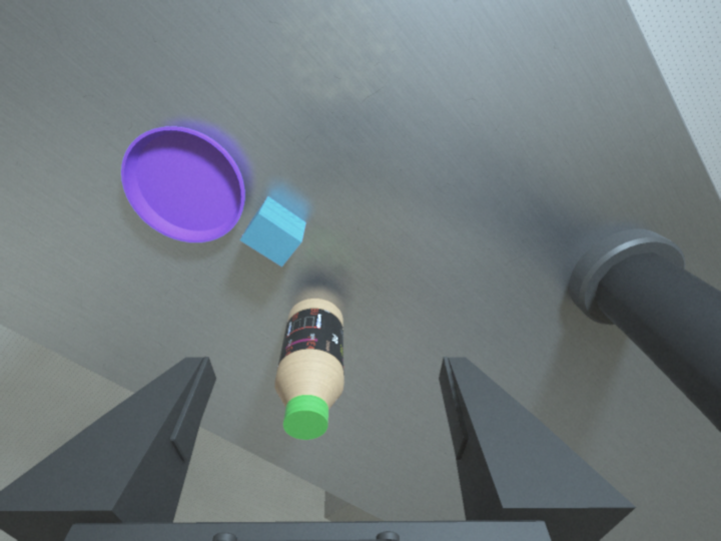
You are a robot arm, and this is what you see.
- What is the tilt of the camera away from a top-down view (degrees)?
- approx. 30°
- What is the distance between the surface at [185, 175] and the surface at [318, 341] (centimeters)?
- approx. 16 cm
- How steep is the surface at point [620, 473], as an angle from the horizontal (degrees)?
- approx. 0°
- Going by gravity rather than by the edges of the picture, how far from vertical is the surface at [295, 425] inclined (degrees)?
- approx. 90°
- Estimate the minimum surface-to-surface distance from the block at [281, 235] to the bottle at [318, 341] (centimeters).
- approx. 6 cm
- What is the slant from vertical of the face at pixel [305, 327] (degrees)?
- approx. 0°
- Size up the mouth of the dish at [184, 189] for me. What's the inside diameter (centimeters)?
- approx. 8 cm
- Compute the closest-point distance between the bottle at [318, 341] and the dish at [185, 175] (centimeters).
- approx. 9 cm
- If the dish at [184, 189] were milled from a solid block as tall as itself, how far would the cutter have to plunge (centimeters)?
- approx. 1 cm
